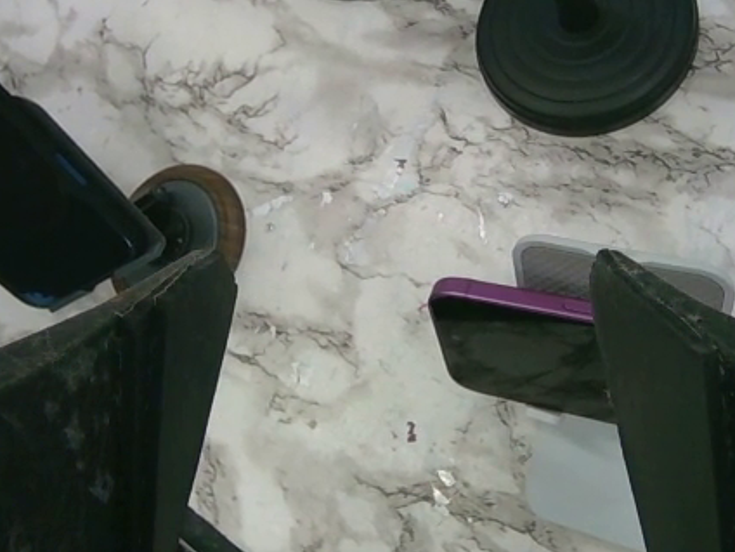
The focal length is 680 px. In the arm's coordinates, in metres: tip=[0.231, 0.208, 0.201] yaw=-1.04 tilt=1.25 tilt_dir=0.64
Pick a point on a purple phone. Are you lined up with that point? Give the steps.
Purple phone: pixel (513, 356)
Where the gripper would land if lowered straight down: (497, 322)
Offset right in the picture ≈ 0.000 m
Offset up in the picture ≈ -0.008 m
Picture right, in the arm's axes = (cos(yaw), sin(yaw)) = (cos(-1.04), sin(-1.04)) = (0.506, -0.862)
Picture up, in the arm's axes = (-sin(yaw), cos(yaw)) = (0.862, 0.506)
Move = offset right × picture right + offset up × picture up = 0.000 × (0.506, -0.862) + (-0.008) × (0.862, 0.506) = (-0.007, -0.004) m
New position = tip + move = (0.231, 0.208) + (-0.007, -0.004) = (0.224, 0.204) m
Distance to move = √((-0.007)² + (-0.004)²) = 0.008 m
Lined up (within 0.02 m)? 0.008 < 0.02, so yes
